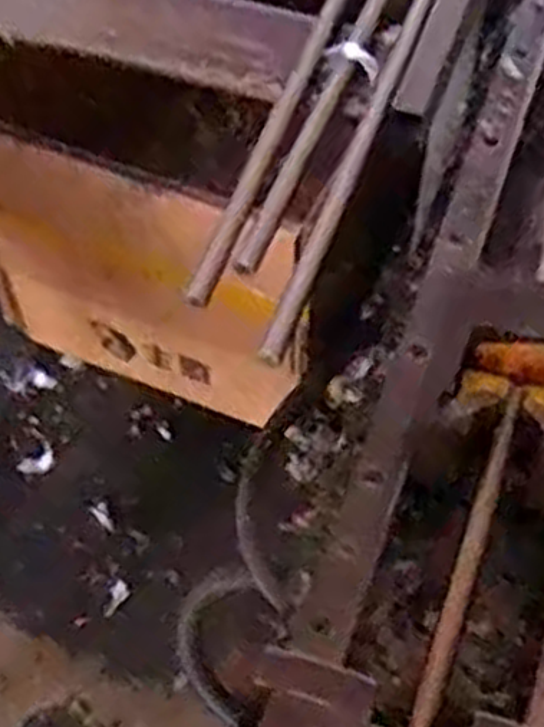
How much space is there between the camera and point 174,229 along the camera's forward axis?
1280mm

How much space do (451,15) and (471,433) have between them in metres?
0.402

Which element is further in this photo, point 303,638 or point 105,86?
point 105,86

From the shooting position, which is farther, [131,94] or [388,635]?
[131,94]

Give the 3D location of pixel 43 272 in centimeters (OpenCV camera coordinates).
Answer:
(-30.7, -12.1, 145.8)

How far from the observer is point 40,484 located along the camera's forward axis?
5.709 ft

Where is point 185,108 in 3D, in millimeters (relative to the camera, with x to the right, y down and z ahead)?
(-116, -341, 1479)

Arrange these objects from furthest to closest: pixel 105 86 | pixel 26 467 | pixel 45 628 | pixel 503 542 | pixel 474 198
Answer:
pixel 26 467, pixel 45 628, pixel 105 86, pixel 474 198, pixel 503 542

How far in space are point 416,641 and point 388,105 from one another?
1.437 feet

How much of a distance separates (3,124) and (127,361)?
1.280 ft

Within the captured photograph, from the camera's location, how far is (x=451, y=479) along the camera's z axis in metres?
0.732

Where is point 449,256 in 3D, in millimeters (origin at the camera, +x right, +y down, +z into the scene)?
(136, -81, 822)

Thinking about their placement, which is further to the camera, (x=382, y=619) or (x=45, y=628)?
(x=45, y=628)

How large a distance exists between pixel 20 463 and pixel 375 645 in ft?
3.819

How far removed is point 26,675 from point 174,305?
58.6 cm

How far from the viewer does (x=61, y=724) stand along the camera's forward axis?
4.857 feet

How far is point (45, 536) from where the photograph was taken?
5.471 feet

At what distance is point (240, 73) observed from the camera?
3.128ft

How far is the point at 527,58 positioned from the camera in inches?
37.25

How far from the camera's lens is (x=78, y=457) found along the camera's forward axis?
1763 millimetres

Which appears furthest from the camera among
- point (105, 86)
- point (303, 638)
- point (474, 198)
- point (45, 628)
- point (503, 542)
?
point (45, 628)

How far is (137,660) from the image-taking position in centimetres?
150.7

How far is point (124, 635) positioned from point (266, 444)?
1.505ft
